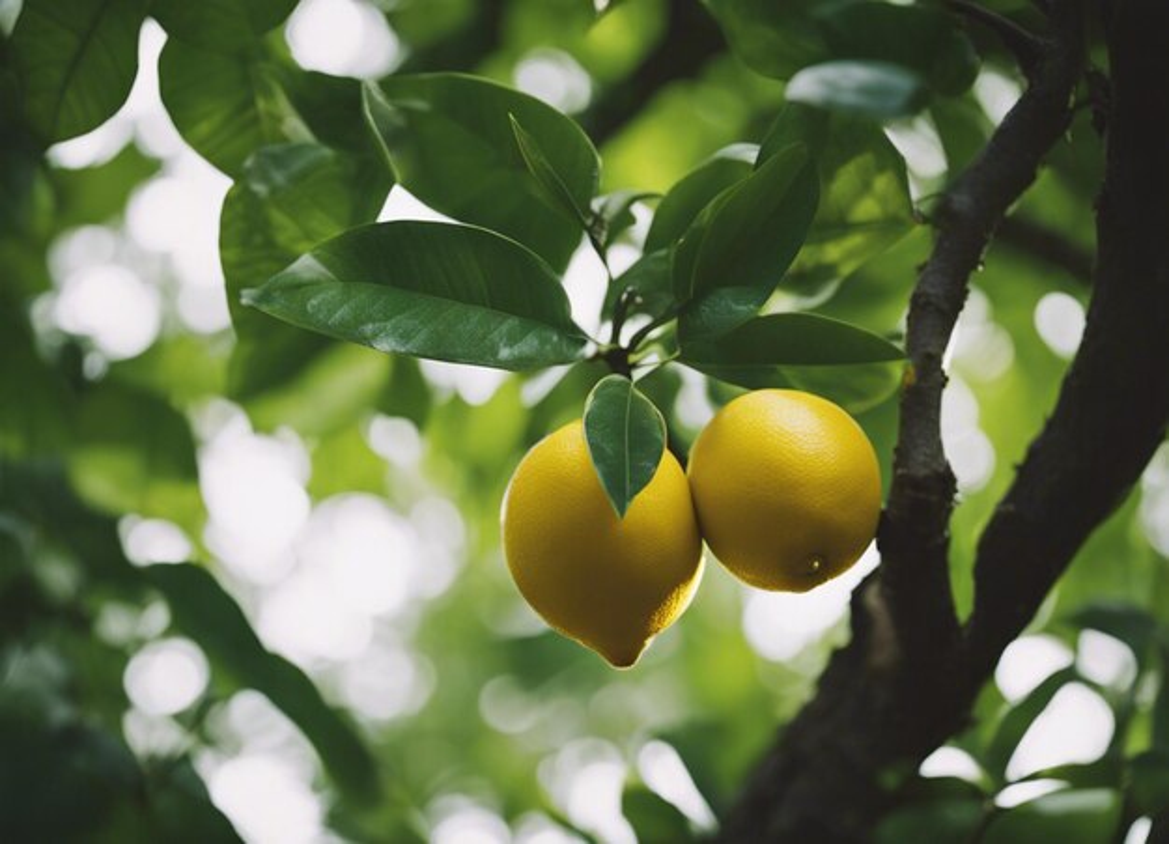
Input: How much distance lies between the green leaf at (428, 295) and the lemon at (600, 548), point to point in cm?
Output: Around 10.0 centimetres.
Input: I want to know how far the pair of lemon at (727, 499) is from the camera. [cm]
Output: Around 54.2 centimetres.
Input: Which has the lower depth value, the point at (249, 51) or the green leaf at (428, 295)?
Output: The green leaf at (428, 295).
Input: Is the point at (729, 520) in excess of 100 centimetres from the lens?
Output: No.
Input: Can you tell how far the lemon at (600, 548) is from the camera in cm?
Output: Around 53.0 centimetres.
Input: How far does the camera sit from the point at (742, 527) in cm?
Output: Around 54.1 centimetres.
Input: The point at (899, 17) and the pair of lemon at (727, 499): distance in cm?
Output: Around 18.6 centimetres.
